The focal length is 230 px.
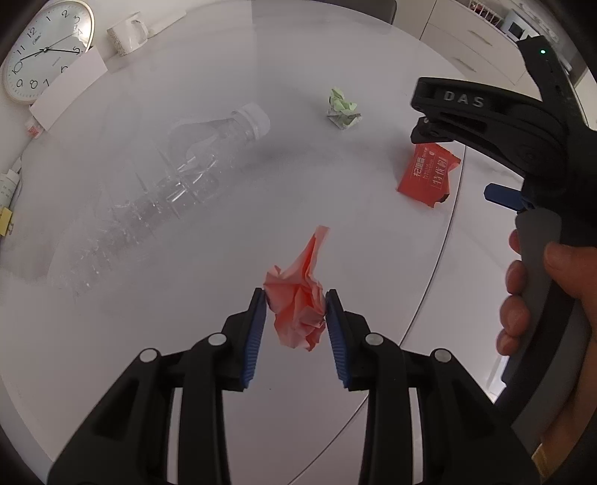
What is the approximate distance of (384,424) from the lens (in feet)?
0.129

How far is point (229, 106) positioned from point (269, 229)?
156mm

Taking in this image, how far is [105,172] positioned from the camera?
18.5cm

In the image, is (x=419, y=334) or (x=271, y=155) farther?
(x=271, y=155)

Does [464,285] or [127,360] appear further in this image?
[464,285]

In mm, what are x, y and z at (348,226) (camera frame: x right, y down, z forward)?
(42, -13, 180)

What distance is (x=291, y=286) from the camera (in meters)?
0.106

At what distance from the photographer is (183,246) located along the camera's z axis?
167mm

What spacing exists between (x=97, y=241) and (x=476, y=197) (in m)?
0.407

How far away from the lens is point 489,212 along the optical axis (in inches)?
7.80

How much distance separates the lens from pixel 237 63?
0.809ft

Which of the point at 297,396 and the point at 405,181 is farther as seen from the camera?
the point at 405,181

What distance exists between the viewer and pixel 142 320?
5.77 inches

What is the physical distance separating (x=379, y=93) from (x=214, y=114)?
209 mm

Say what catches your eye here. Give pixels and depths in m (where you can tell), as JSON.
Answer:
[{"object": "wall clock", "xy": [40, 49]}, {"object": "crumpled pink paper", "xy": [296, 298], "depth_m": 0.102}, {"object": "wrapper", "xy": [428, 175], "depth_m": 0.184}, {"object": "empty clear plastic bottle", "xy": [179, 175]}, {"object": "white mug", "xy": [126, 33]}, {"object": "white round table", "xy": [261, 93], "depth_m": 0.224}]

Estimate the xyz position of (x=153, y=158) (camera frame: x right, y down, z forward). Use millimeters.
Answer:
(-96, -57, 127)

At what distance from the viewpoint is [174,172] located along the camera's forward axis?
0.427 feet

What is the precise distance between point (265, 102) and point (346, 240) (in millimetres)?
174
